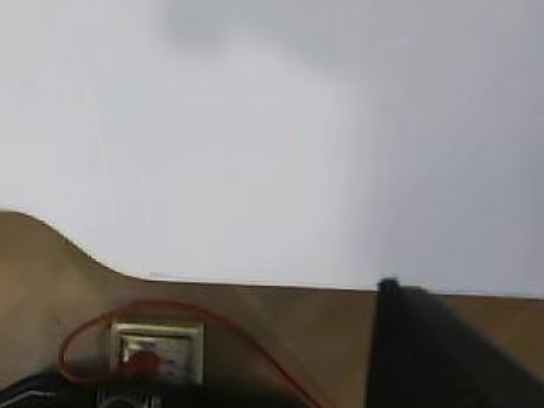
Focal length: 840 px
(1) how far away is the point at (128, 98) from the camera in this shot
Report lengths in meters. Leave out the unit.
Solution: 0.321
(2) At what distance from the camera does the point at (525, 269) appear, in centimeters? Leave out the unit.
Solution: 30.2
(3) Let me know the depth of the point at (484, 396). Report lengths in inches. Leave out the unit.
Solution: 3.6
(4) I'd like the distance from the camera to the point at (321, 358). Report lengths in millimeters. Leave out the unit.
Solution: 1113
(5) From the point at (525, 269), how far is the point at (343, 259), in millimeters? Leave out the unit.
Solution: 60
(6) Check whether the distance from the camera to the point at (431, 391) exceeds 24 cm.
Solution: no
